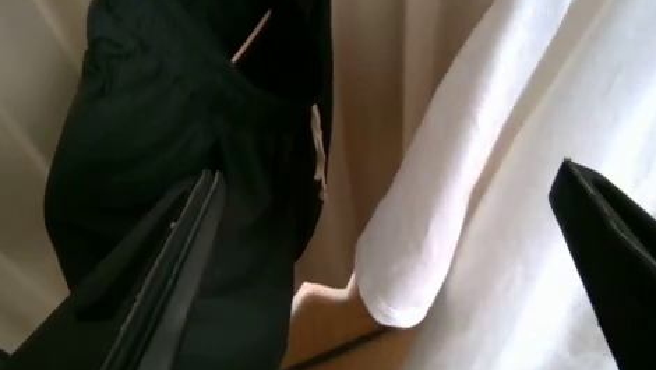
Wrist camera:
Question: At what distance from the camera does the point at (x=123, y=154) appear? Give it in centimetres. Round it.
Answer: 29 cm or so.

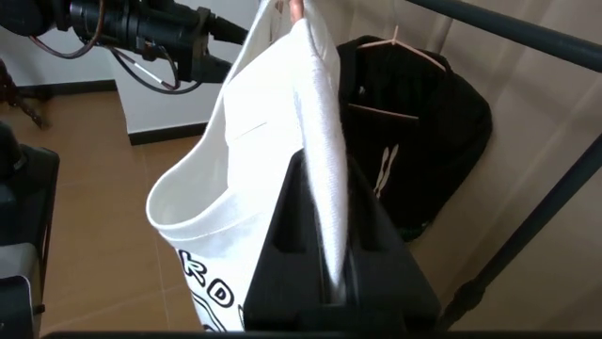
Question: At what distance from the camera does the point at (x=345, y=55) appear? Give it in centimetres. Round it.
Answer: 54 cm or so.

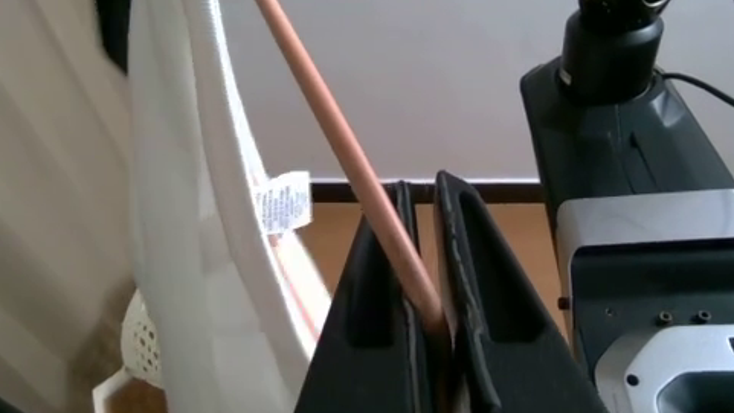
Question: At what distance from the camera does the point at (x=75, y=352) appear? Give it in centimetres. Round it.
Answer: 110 cm or so.

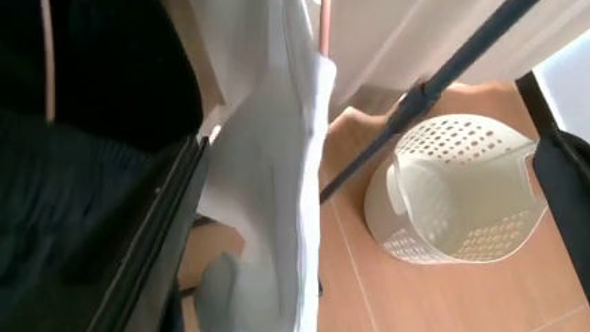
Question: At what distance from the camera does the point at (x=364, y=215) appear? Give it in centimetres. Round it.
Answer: 130 cm or so.

